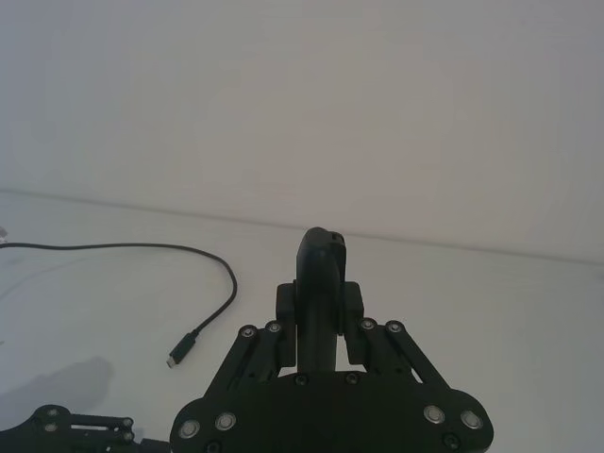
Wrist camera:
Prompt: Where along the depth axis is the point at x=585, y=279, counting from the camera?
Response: around 47.7 centimeters

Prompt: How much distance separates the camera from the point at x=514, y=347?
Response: around 36.4 centimeters

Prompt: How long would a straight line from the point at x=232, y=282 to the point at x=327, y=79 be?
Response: around 28.8 centimeters

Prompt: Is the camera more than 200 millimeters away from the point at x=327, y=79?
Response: yes

